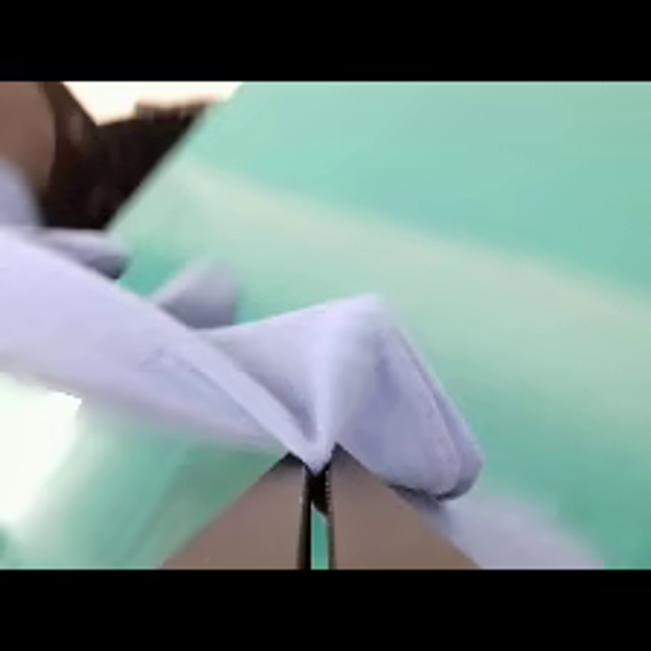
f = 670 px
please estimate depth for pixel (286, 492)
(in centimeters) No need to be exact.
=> about 13 cm
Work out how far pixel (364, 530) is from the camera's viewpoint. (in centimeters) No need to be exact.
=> about 12 cm
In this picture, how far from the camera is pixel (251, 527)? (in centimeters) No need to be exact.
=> about 12 cm
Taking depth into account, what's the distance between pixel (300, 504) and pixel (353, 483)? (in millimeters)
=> about 17 mm
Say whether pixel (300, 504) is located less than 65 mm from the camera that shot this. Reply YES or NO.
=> NO
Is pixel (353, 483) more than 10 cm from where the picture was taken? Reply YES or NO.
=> YES
